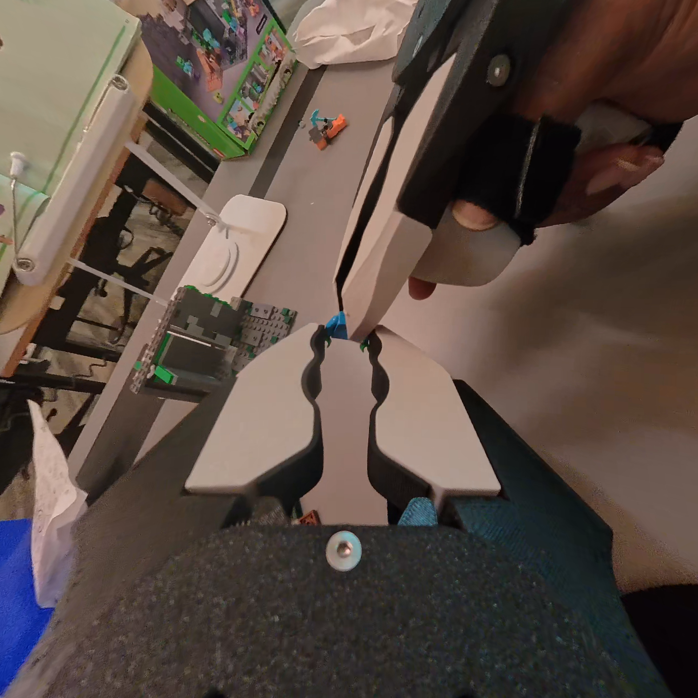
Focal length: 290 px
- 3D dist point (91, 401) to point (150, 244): 55.0 inches
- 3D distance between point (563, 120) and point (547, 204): 0.9 inches
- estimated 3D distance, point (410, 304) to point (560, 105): 6.3 inches
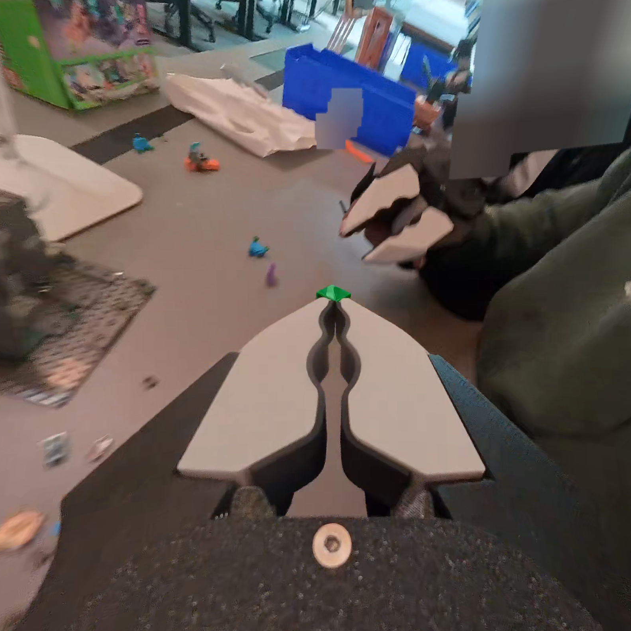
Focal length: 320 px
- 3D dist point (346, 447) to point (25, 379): 10.6 inches
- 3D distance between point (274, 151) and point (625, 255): 19.0 inches
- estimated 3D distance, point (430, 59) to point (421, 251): 59.1 inches
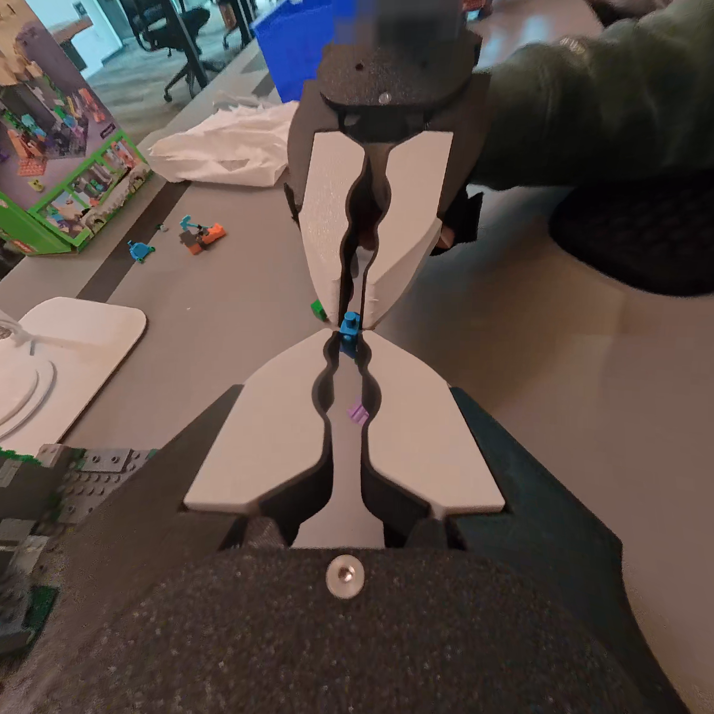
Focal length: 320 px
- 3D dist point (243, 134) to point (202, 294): 8.7 inches
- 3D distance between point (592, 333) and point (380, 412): 8.0 inches
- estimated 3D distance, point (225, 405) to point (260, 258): 10.7 inches
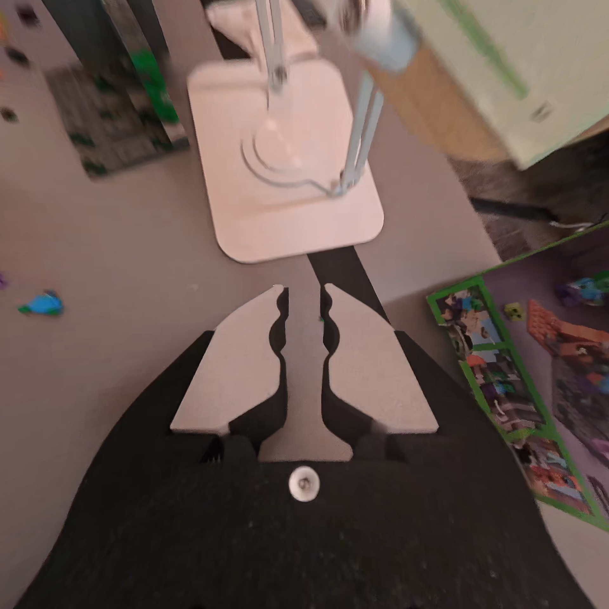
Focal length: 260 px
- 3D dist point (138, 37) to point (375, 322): 10.4 inches
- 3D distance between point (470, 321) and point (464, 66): 7.4 inches
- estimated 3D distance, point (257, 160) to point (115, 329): 8.0 inches
